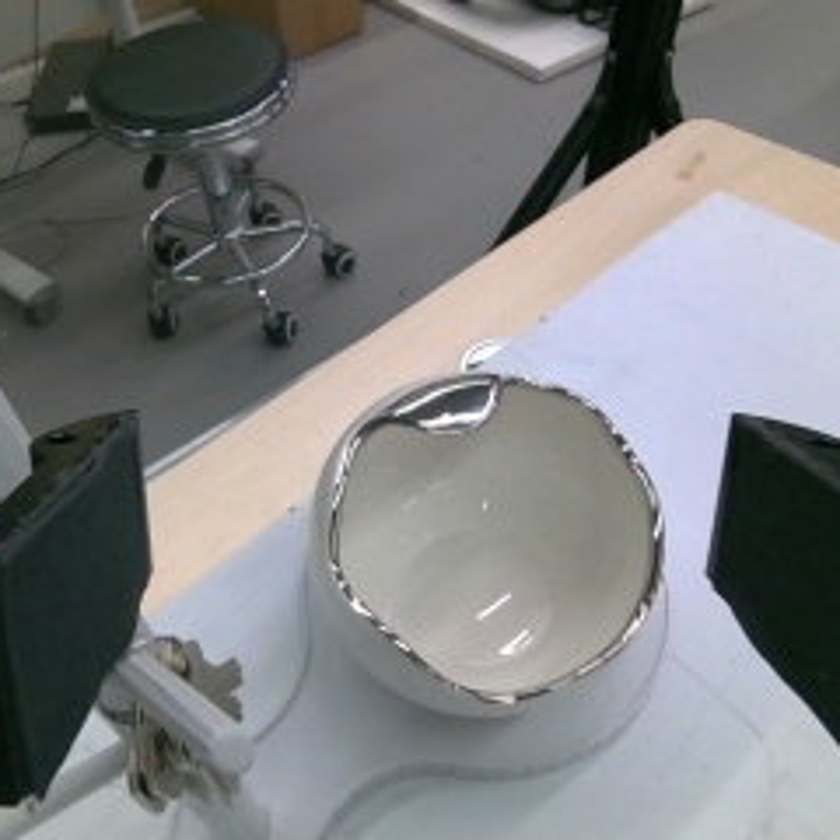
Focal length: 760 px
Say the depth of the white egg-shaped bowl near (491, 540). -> 35.1 centimeters.
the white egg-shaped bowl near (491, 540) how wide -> 12.9 centimeters.
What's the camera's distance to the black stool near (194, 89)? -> 109.4 centimeters.
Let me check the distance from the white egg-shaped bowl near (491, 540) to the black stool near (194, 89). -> 96.2 centimeters.
